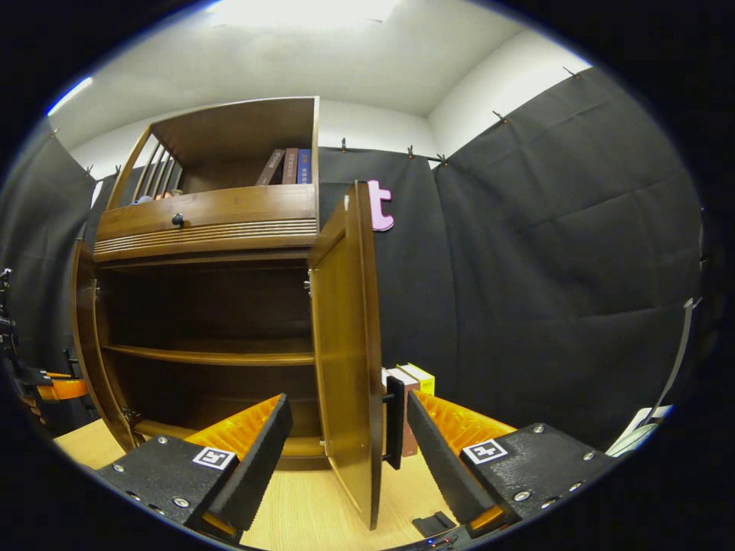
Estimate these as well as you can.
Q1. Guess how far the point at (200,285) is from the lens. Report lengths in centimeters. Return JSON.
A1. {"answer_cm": 76.0}

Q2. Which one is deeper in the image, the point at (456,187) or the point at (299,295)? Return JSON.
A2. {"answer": "point at (456,187)"}

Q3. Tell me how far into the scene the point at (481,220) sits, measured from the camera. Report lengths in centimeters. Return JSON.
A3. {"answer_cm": 109.5}

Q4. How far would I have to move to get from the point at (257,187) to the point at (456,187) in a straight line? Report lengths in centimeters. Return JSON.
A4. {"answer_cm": 113.6}

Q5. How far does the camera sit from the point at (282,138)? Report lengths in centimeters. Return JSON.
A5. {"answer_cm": 76.0}

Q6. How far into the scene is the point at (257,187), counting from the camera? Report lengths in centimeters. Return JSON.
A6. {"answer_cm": 46.7}

